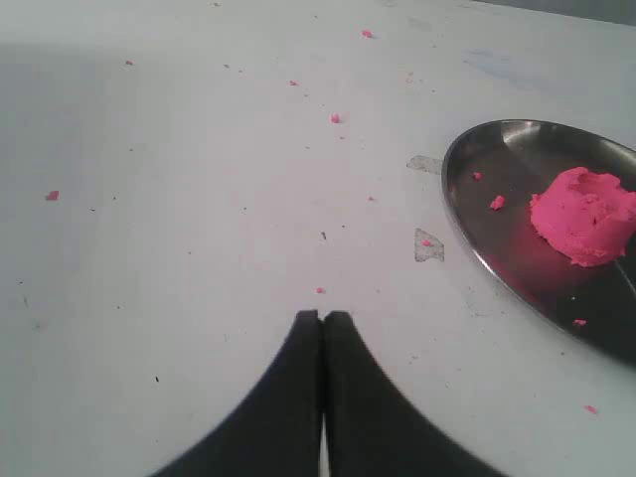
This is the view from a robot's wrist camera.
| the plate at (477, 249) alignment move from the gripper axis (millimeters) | 104 right and 63 down |
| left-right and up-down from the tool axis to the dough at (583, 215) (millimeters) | 176 right and 43 down |
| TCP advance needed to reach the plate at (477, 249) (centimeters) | 20 |
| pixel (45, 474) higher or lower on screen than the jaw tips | lower |
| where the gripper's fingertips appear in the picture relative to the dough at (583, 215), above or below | below |
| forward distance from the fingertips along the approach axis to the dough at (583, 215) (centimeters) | 21 |
